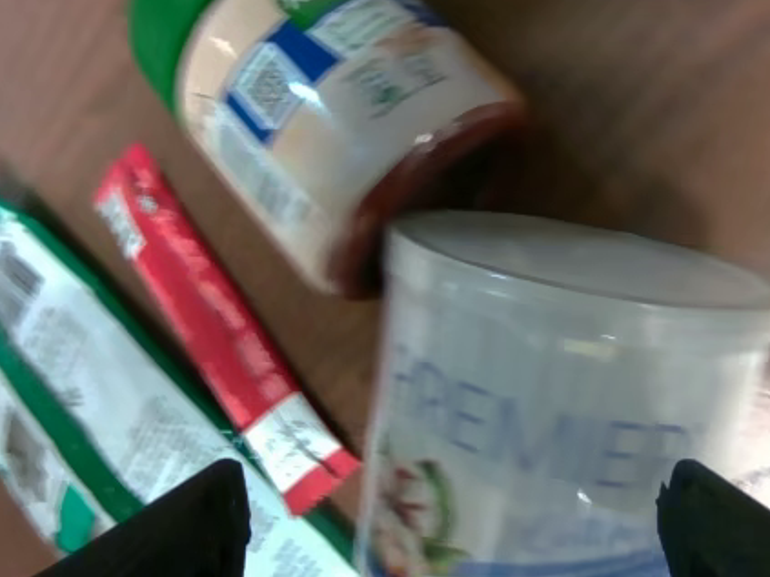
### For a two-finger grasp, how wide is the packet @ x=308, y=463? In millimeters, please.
Roughly 26mm.

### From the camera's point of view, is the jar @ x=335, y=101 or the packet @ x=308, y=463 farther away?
It's the packet.

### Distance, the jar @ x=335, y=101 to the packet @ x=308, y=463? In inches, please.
I'd say 5.4in.

